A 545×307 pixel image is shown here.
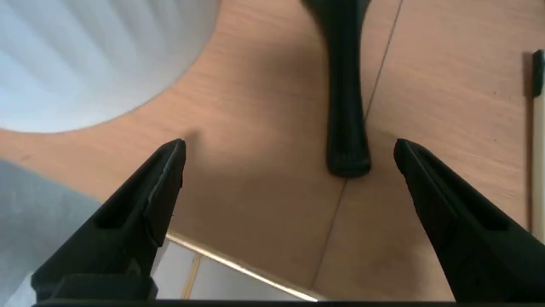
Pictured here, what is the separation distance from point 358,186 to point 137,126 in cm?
14.3

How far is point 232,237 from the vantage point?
152 millimetres

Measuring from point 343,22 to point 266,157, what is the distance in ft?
0.331

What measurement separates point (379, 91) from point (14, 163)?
0.238 meters

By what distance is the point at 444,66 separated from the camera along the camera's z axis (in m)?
0.194

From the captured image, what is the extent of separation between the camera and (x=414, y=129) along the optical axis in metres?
0.182

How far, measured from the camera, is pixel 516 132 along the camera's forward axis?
178 mm

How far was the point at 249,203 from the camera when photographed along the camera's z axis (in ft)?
0.523

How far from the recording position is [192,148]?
172mm

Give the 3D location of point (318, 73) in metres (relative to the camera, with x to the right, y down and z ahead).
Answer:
(0.034, -0.056, 0.196)

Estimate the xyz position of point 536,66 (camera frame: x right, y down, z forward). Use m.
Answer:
(0.173, -0.056, 0.179)

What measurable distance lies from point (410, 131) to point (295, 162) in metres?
0.080

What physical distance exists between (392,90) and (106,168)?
0.192 meters

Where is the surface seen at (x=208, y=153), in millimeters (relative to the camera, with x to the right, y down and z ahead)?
(-39, 0, 171)

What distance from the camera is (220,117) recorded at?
0.595 feet

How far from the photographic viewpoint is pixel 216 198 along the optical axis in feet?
0.525

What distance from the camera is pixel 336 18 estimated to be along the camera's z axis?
181 mm

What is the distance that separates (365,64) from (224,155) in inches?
4.63
